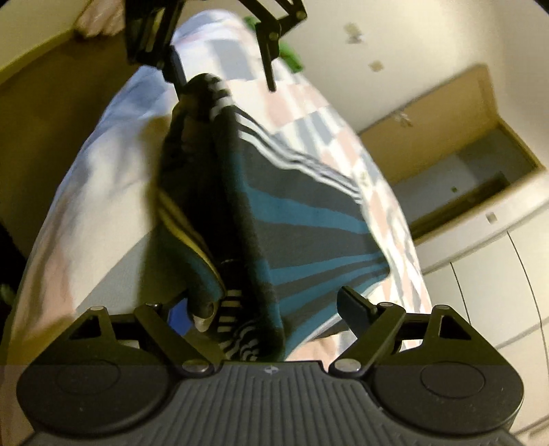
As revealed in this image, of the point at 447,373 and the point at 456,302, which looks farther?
the point at 456,302

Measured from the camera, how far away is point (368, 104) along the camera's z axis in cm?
201.7

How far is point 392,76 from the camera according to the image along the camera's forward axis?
1.763m

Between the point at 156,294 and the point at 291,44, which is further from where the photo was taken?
the point at 291,44

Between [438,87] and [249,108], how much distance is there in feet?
8.053

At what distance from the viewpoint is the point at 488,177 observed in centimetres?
254.5

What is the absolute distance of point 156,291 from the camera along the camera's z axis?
13.3cm

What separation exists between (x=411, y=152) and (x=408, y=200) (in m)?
1.421

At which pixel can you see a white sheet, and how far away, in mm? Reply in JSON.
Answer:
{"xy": [102, 189], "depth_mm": 134}

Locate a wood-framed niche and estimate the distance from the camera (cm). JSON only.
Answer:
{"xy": [480, 154], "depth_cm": 267.5}

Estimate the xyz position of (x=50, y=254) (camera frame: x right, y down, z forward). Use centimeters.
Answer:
(-11.9, 1.2, 10.0)

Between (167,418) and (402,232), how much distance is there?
1.344 metres

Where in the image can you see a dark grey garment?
(302,213)

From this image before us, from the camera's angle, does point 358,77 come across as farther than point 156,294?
Yes

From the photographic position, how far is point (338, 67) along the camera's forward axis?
68.22 inches

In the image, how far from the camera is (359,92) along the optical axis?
6.323 feet

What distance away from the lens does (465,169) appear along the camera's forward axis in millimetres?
2882

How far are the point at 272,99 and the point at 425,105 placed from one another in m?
2.201

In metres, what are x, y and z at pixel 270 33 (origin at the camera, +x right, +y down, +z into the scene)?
(-0.001, -0.163, 0.165)

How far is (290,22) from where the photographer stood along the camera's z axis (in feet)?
0.540
